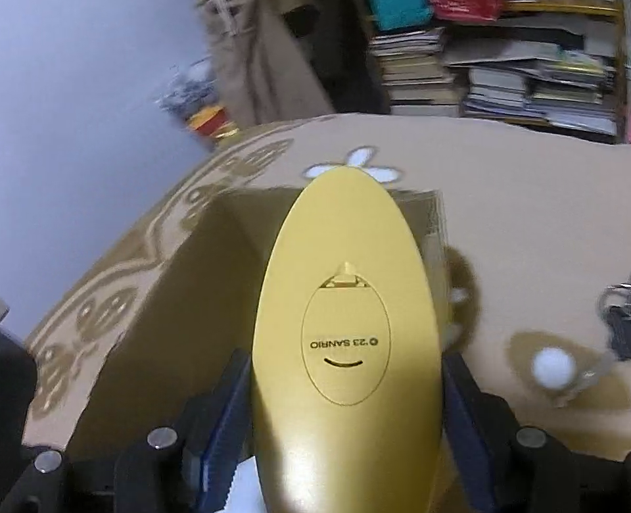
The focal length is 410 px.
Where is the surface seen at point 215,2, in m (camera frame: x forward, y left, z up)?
(0.926, 0.286, 0.689)

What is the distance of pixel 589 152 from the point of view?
328 millimetres

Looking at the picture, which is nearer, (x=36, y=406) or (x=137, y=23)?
(x=36, y=406)

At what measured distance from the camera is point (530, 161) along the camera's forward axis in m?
0.345

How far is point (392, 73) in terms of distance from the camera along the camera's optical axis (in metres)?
1.041

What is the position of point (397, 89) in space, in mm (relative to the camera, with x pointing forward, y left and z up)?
(1075, -229, 478)

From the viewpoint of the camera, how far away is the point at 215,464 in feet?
0.256

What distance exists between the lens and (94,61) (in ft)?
3.267

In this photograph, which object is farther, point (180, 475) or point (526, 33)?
point (526, 33)

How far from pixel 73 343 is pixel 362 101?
1096 millimetres

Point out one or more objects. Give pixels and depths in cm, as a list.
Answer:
- yellow oval case [348,378]: 10.7 cm

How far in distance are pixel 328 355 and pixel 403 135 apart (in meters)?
0.386

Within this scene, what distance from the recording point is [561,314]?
0.231m

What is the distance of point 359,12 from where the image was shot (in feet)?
3.157

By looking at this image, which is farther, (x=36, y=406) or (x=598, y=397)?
(x=36, y=406)

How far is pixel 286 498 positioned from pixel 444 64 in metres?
1.088

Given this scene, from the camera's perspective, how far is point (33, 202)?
988 millimetres

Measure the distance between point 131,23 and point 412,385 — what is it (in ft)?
4.427
